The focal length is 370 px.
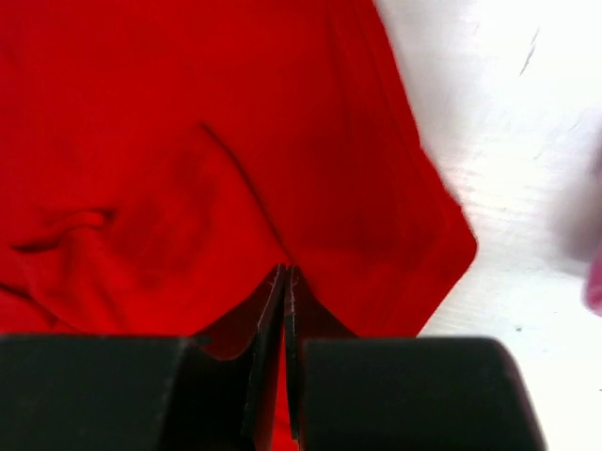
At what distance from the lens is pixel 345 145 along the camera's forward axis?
0.138 m

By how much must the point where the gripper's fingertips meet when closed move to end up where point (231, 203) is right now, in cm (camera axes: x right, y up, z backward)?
(-2.5, 2.9, -1.5)

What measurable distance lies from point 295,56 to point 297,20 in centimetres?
1.1

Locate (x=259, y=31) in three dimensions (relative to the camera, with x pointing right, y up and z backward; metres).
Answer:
(-0.015, 0.069, -0.126)

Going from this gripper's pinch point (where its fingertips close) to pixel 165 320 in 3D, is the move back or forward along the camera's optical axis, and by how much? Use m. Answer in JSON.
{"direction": "forward", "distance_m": 0.064}

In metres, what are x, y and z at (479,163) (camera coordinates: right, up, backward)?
(0.063, 0.024, -0.129)

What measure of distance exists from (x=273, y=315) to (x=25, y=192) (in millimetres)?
179

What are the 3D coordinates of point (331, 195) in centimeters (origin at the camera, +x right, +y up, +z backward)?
(1.2, 1.4, -15.1)

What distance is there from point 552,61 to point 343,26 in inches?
2.52

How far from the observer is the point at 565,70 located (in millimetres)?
109

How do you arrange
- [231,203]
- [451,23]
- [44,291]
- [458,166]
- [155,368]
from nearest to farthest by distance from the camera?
[155,368] → [451,23] → [458,166] → [231,203] → [44,291]

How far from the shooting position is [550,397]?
0.176 m

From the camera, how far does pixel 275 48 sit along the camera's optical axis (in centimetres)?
12.7

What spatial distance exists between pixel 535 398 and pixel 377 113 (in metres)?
0.160

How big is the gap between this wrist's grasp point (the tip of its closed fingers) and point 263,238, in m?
0.027

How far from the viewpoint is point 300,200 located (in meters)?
0.157

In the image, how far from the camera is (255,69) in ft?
0.437

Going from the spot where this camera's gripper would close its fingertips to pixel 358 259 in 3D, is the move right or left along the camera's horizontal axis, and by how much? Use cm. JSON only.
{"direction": "right", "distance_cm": 3.2}

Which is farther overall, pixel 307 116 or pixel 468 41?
pixel 307 116

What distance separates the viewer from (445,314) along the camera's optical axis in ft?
0.548

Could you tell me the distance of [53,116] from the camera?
0.168m

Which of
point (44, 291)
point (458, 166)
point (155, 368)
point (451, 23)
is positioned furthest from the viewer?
point (44, 291)

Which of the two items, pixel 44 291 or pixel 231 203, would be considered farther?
pixel 44 291

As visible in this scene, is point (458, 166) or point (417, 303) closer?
point (458, 166)

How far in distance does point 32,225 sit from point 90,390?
223 millimetres

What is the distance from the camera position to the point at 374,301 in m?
0.171

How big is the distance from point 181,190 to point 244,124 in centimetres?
4.5
